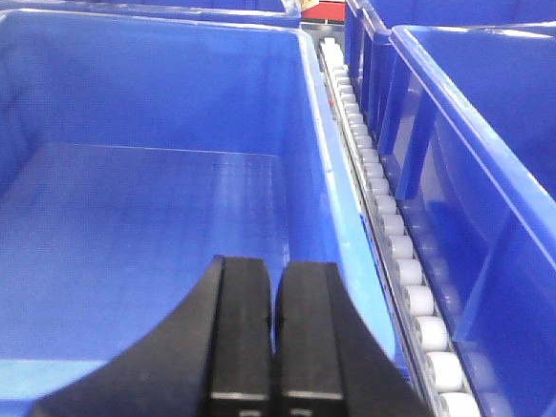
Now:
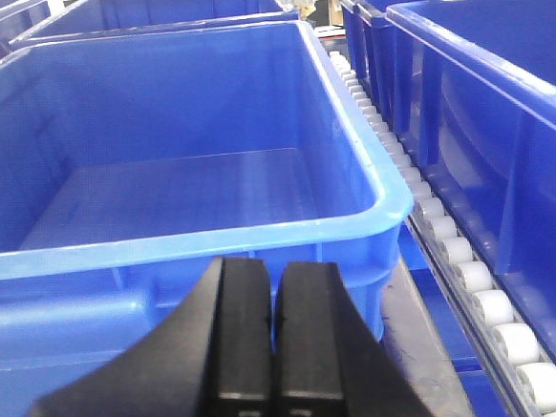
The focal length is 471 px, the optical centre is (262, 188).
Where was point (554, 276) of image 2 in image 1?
[508, 364]
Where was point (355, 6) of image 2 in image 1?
[360, 10]
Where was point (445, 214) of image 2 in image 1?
[413, 253]
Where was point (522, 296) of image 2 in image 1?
[473, 363]
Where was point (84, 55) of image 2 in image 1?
[66, 29]
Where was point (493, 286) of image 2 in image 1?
[448, 348]
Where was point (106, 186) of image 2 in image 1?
[75, 170]
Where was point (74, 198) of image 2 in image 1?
[38, 181]
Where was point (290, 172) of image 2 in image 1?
[268, 184]
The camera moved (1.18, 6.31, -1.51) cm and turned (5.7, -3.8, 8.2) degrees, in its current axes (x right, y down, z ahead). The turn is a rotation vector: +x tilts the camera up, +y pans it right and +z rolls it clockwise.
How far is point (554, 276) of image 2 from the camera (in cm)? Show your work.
Same point in image 1: (508, 364)
Lens distortion: small
Corrected for the turn = (508, 364) rotated by (-5.7, 3.8, -8.2) degrees = (589, 385)
Shift in y = 385 - 276 = 109 px
Pixels from centre = 385 - 188 = 197 px
Depth = (focal length × move down - pixels from centre × move ahead) / shift = (471 × 6.31 - 197 × (-1.51)) / 109 = (2972.01 - (-297.47)) / 109 = 3269.48 / 109 = 30.0 cm
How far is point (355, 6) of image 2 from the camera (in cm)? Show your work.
Same point in image 1: (360, 10)
Lens distortion: small
Corrected for the turn = (360, 10) rotated by (-5.7, 3.8, -8.2) degrees = (366, 46)
Shift in y = 46 - 6 = 40 px
Pixels from centre = 46 - 188 = -142 px
Depth = (focal length × move down - pixels from centre × move ahead) / shift = (471 × 6.31 - (-142) × (-1.51)) / 40 = (2972.01 - 214.42) / 40 = 2757.59 / 40 = 68.9 cm
